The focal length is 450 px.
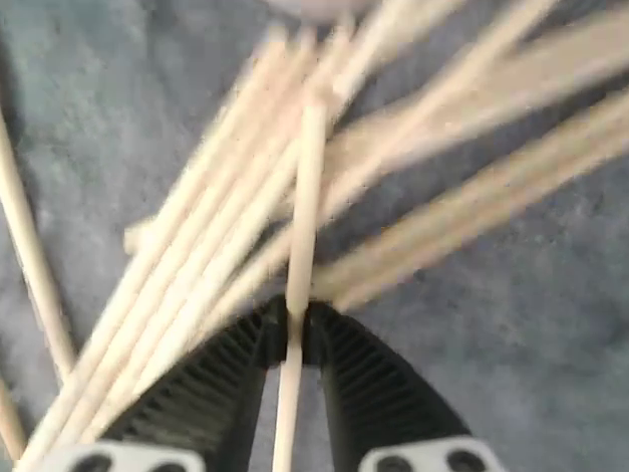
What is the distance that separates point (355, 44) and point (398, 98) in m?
0.017

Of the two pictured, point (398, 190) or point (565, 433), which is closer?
point (398, 190)

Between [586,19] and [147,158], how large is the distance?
0.113 m

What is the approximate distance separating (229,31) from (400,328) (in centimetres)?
9.2

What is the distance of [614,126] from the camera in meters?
0.110

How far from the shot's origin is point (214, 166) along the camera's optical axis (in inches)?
4.52

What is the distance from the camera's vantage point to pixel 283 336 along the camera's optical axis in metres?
0.121

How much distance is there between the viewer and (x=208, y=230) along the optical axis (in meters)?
0.118

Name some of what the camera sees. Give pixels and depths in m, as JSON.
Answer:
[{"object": "single chopstick", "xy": [303, 195], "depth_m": 0.112}]

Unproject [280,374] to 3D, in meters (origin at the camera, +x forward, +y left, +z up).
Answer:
(0.136, 0.010, -0.041)

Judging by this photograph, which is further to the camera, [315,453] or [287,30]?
[315,453]

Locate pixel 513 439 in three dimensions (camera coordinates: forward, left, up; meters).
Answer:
(0.144, -0.064, -0.065)

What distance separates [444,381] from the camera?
0.453 feet

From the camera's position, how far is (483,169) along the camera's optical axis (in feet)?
0.387

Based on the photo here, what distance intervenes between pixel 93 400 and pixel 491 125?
0.135 meters

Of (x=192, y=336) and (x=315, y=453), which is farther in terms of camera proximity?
(x=315, y=453)

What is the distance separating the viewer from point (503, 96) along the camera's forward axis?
0.108m

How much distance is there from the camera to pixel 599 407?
0.139 m
